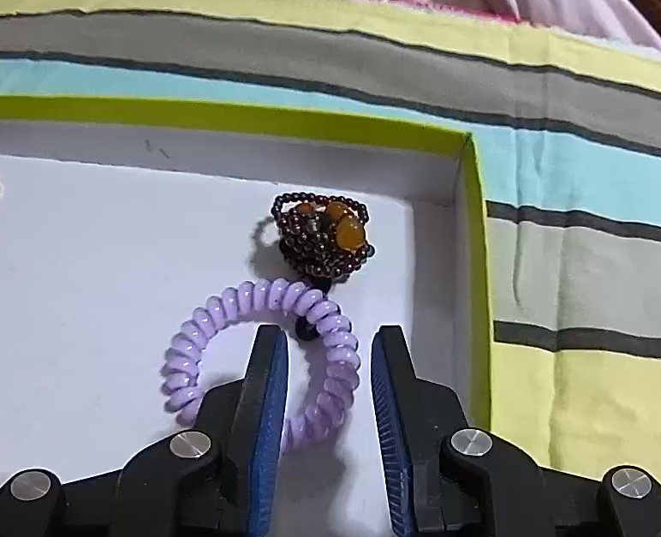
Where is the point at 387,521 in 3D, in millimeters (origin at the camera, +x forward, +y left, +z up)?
(126, -15, -66)

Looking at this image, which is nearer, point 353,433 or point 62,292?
point 353,433

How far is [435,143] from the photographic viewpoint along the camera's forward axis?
6.70 inches

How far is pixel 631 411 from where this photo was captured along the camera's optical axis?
0.451 ft

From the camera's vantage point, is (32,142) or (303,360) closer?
(303,360)

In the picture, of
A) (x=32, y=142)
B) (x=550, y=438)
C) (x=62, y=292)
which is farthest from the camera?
(x=32, y=142)

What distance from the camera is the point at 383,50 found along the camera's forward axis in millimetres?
247

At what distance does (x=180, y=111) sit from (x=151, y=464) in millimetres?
138

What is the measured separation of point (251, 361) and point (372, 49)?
19.4 centimetres

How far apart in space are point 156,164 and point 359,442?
0.424 ft

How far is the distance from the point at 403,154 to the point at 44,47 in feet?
0.759

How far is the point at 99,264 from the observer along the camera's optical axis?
171 mm

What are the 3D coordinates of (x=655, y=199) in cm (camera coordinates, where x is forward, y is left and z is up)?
(18.7, -13.5, 2.5)

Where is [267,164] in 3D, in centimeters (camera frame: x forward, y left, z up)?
(18.9, 2.3, 3.8)

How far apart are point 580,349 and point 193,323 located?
120 mm

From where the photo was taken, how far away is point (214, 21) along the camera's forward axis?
0.868 feet

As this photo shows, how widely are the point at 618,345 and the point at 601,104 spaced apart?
132 millimetres

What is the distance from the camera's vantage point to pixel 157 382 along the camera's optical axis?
0.486ft

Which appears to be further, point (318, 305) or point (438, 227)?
point (438, 227)

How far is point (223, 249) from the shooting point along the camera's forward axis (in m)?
0.176

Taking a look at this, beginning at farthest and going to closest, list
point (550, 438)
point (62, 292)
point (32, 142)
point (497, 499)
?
point (32, 142) → point (62, 292) → point (550, 438) → point (497, 499)

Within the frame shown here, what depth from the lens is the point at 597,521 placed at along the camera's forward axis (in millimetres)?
66

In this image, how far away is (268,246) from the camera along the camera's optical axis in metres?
0.177
